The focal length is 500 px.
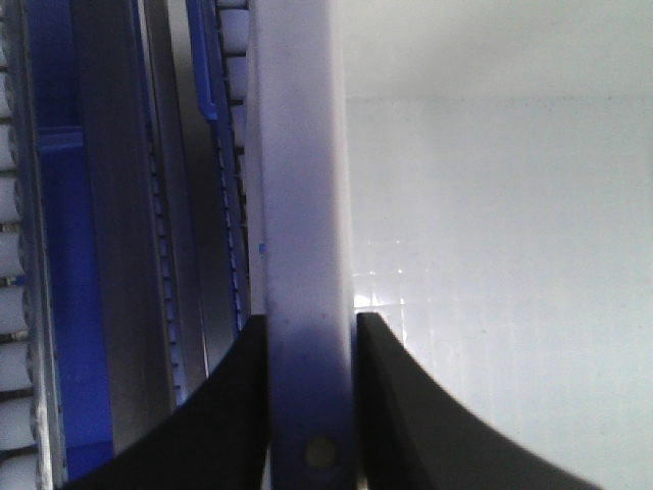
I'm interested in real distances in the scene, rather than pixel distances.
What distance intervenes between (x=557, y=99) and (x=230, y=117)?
0.214 metres

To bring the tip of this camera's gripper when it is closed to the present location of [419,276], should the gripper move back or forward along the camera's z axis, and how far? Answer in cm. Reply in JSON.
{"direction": "forward", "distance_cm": 18.7}

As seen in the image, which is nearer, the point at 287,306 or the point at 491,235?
the point at 287,306

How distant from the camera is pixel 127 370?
286 mm

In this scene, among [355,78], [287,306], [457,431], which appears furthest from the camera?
[355,78]

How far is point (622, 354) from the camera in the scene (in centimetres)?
32.1

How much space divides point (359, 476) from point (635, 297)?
0.305 meters

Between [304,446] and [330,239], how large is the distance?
1.47 inches

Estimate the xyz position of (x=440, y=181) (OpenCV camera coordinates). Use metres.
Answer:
(0.079, -0.026, 0.315)

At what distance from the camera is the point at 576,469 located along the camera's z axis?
1.013ft

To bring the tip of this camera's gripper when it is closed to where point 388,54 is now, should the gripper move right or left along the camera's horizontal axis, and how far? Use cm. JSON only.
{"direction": "right", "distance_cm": 3.7}

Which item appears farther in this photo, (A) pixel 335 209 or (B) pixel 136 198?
(B) pixel 136 198

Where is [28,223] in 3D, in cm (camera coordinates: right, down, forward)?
(-16.0, 0.0, 28.4)

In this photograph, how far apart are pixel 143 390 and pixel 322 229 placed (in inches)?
9.10

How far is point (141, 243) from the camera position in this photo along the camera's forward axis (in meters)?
0.297

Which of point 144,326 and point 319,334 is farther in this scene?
point 144,326

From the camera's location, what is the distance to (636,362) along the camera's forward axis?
321 mm

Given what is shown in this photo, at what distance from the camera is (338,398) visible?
92mm

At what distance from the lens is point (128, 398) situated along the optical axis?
0.930ft

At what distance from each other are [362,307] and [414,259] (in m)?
0.043

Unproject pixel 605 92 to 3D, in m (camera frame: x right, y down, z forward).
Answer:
(0.188, -0.084, 0.327)

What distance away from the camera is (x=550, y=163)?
0.327m

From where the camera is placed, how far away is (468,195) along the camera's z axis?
316mm

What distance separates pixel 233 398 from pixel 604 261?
316mm

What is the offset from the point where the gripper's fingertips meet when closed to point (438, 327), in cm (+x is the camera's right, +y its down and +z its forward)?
(7.4, 3.3, 18.4)

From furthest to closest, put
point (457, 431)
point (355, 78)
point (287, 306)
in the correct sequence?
point (355, 78), point (287, 306), point (457, 431)

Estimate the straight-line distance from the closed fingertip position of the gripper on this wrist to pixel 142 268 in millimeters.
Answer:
200
